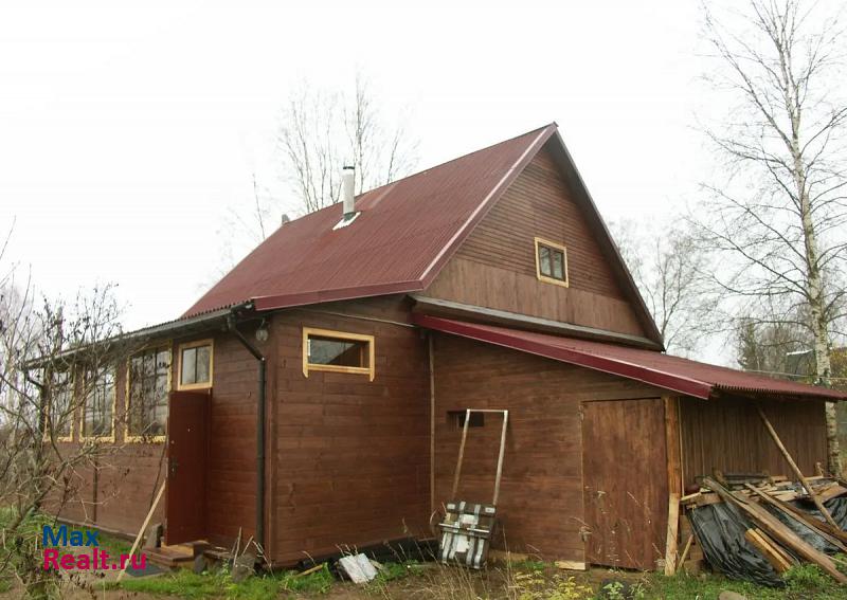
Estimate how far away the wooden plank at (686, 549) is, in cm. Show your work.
Opposite edges: (692, 534), (680, 568)
Real size ≈ 39.4 cm
Size in pixels = √((692 - 680)² + (568 - 534)²) = 36 px
Focal length ≈ 690 px
Distance from the camera = focal length × real size / size in pixels = 690 × 39.4 / 36 = 755.2 cm
